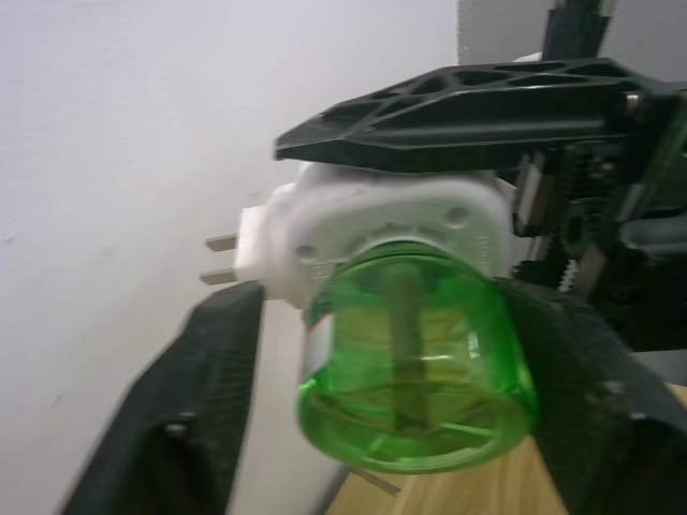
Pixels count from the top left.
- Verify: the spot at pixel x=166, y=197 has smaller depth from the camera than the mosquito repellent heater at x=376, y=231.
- nope
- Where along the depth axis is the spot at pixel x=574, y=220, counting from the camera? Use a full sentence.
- The spot at pixel x=574, y=220 is at a depth of 0.098 m.
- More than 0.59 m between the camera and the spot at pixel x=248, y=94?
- nope
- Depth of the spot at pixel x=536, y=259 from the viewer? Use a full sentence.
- Seen from the camera, the spot at pixel x=536, y=259 lies at a depth of 0.106 m.
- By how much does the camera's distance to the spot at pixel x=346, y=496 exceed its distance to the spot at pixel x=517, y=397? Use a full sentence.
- From the camera, the spot at pixel x=346, y=496 is more distant than the spot at pixel x=517, y=397 by 0.245 m.
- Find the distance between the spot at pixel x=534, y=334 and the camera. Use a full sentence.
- The spot at pixel x=534, y=334 lies at roughly 0.075 m from the camera.
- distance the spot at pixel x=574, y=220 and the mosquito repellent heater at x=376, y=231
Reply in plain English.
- Straight-line distance, the spot at pixel x=574, y=220 to the mosquito repellent heater at x=376, y=231: 0.048 m.
